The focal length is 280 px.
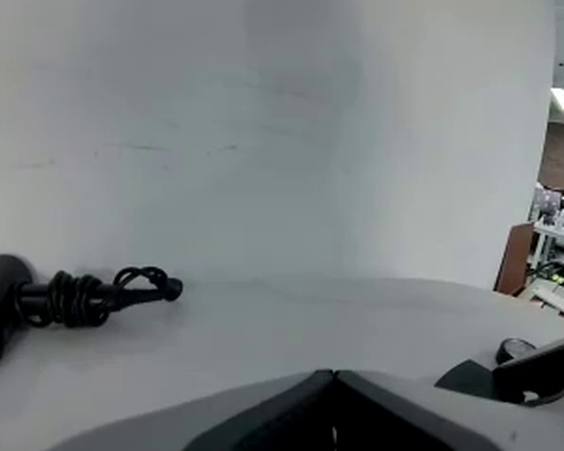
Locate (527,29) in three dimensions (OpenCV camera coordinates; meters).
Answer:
(0.864, -0.752, 0.685)

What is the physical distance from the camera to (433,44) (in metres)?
0.483

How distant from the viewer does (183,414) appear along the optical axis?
0.073 m

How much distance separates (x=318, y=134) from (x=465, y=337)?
0.350 m

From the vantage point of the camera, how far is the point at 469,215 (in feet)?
2.411

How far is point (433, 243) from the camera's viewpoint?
666 mm

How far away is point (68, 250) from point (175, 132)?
0.617ft

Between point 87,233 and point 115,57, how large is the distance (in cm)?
20.0

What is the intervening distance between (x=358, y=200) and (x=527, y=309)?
34.1 centimetres

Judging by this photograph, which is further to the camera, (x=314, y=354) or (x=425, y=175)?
(x=425, y=175)

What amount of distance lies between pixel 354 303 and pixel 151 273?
0.247m

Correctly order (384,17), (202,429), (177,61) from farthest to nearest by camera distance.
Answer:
(384,17) > (177,61) > (202,429)

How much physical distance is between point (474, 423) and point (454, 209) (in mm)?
754

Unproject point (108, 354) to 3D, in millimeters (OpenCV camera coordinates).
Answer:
(-169, 119, 242)

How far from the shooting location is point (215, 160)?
0.363 m

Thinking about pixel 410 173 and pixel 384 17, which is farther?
pixel 410 173

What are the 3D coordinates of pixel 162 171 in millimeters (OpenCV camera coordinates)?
(-145, -65, 337)

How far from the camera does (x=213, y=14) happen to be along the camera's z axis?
12.07 inches

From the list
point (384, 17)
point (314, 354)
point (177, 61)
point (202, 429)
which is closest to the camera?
point (202, 429)

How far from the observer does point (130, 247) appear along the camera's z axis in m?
0.340

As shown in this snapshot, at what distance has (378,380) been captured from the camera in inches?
3.45

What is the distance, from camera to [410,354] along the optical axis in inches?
9.99

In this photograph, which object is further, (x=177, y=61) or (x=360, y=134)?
(x=360, y=134)
